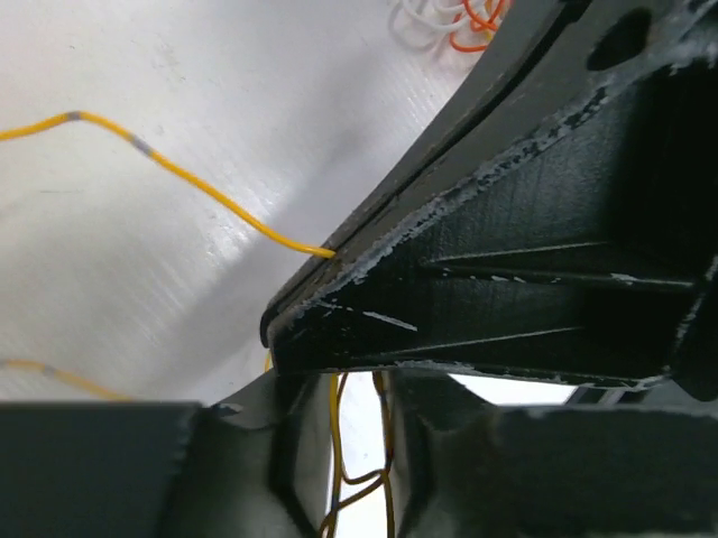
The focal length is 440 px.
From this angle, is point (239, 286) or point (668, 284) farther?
point (239, 286)

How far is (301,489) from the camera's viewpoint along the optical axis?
61mm

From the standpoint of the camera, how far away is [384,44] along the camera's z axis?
0.597ft

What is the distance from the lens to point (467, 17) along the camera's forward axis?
7.74 inches

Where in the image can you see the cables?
[359, 482]

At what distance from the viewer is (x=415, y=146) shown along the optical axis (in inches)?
3.45

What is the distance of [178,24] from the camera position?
0.150 metres

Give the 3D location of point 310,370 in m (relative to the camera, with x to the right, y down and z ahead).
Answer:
(-0.011, 0.019, 0.089)

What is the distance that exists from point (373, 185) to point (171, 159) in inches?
3.00

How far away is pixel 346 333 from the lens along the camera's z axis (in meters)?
0.085

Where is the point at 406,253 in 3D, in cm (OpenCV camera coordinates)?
(0.8, -0.4, 7.8)

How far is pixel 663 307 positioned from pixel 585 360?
18mm

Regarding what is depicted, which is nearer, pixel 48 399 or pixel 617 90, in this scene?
pixel 617 90

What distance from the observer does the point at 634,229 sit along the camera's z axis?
0.082 meters

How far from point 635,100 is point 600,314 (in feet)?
0.139

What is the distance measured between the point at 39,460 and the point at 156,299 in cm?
12.5

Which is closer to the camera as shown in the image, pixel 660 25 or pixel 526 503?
pixel 526 503

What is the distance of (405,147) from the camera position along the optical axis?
186 mm
